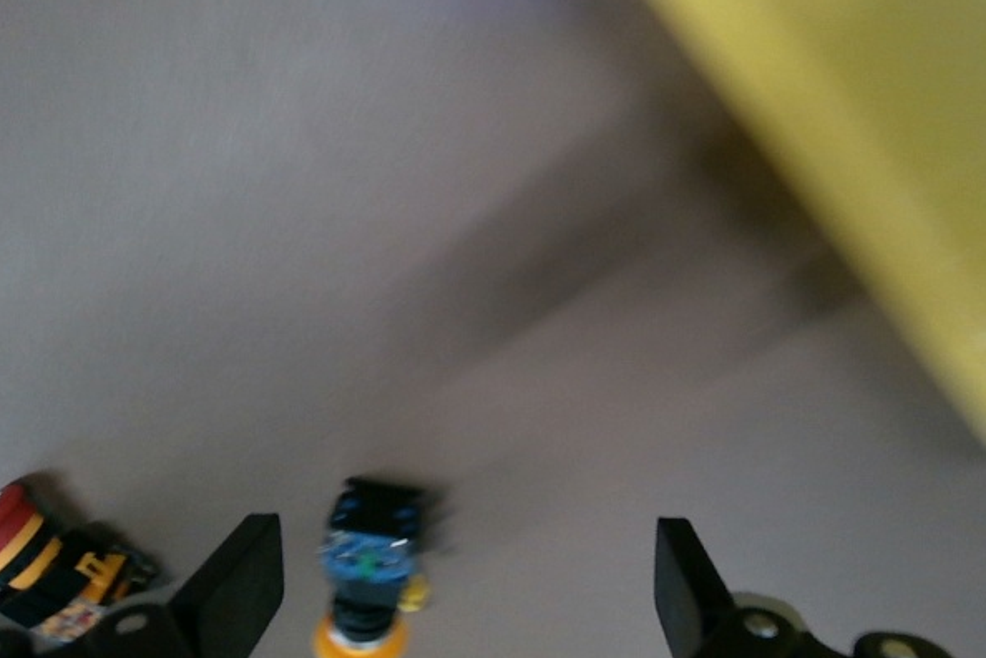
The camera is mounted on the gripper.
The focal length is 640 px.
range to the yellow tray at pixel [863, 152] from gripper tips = 16.2 centimeters.
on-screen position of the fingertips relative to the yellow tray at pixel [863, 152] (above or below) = Below.
